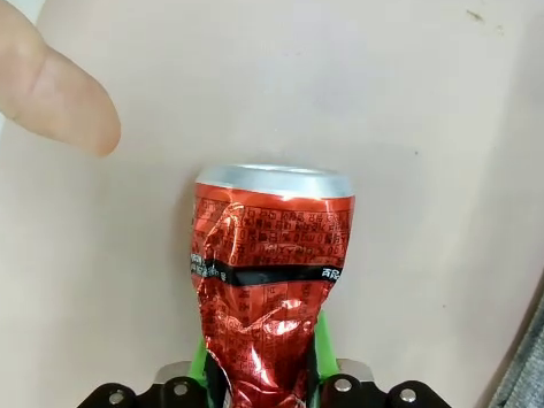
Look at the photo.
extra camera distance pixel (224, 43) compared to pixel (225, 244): 2.9 centimetres
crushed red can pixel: (267, 292)
